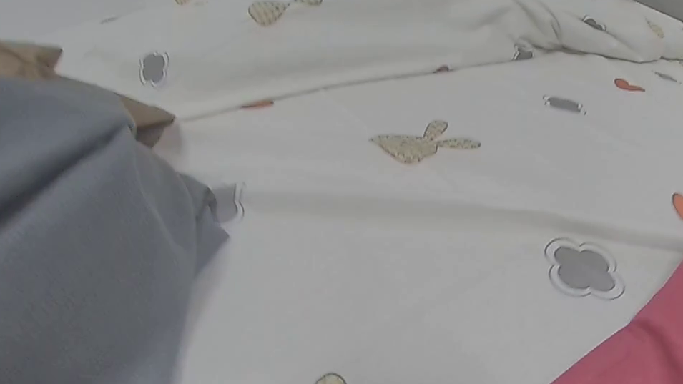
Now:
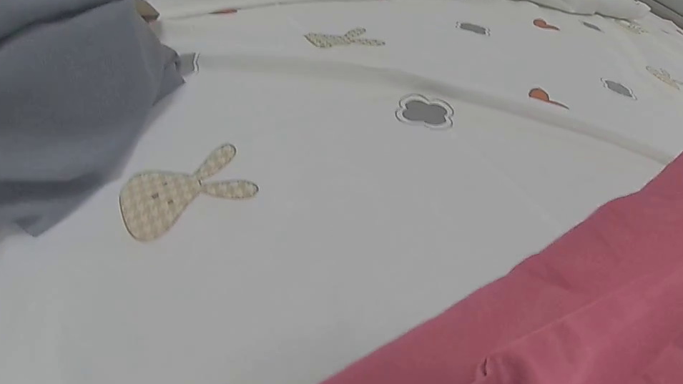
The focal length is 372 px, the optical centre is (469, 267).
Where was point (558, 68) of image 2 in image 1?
[675, 151]
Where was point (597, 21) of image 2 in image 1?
[667, 69]
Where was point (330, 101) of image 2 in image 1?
[455, 266]
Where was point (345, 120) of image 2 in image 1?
[490, 302]
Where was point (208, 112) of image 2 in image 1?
[278, 302]
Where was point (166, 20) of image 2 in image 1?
[184, 123]
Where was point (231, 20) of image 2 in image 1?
[269, 118]
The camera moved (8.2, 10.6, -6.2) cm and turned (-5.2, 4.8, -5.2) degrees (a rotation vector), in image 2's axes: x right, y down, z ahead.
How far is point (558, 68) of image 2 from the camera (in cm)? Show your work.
In image 1: (675, 151)
Lens distortion: too large to triangulate
Depth by eye ≈ 39.5 cm
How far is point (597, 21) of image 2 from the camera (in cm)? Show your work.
In image 1: (667, 69)
Lens distortion: too large to triangulate
Depth by eye ≈ 60.7 cm
